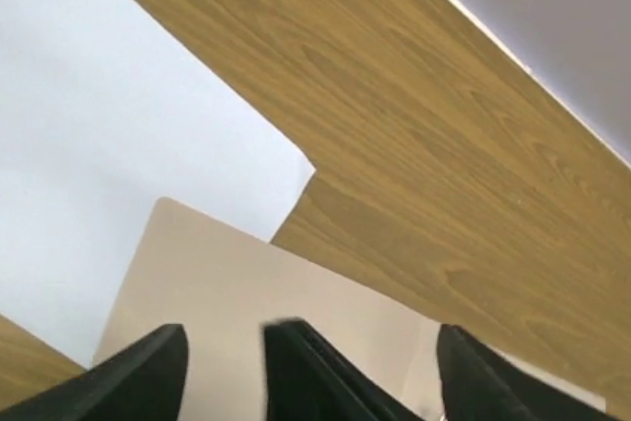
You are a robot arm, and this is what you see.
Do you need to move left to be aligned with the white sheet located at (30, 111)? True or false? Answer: true
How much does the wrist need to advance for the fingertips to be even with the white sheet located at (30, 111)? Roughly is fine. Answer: Approx. 22 centimeters.
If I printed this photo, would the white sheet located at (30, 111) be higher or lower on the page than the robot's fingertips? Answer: Higher.
